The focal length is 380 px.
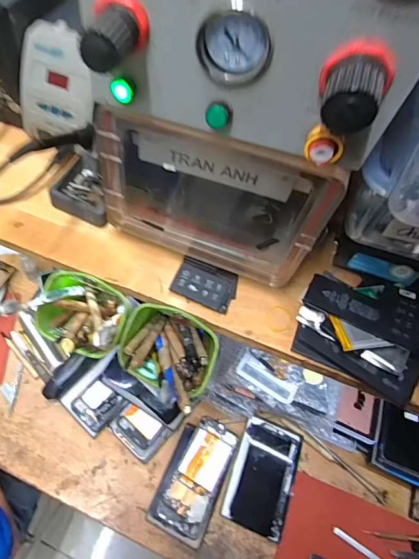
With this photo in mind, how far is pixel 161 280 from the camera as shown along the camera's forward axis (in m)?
0.423

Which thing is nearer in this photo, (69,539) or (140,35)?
(140,35)

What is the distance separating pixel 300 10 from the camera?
0.208m

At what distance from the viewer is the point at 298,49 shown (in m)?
0.223

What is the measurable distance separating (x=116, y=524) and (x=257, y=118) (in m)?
0.643

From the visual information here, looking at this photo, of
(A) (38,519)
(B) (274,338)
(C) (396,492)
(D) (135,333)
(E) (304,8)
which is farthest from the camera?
(A) (38,519)

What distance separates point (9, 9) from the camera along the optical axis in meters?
0.383

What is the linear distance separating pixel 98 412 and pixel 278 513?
1.111ft

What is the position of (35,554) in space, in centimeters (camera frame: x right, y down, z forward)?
(-52.8, 81.6, 106.6)

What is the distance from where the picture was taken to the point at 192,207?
531mm

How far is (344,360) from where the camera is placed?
396 mm

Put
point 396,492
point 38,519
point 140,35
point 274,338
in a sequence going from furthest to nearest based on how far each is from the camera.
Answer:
point 38,519, point 396,492, point 274,338, point 140,35

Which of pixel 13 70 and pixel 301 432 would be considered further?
pixel 301 432

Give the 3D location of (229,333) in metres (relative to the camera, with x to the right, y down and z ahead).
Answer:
(0.014, 0.055, 0.408)

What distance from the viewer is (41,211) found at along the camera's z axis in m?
0.439

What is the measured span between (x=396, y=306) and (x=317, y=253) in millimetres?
101

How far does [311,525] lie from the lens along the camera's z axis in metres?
0.654

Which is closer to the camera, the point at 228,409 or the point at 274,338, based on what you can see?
the point at 274,338

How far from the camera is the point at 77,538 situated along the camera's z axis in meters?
1.101

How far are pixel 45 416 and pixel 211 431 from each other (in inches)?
12.15

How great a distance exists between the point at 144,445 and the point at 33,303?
37.6 centimetres

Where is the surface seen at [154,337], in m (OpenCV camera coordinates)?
(-0.074, 0.071, 0.464)

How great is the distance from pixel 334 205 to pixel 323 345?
0.154 metres
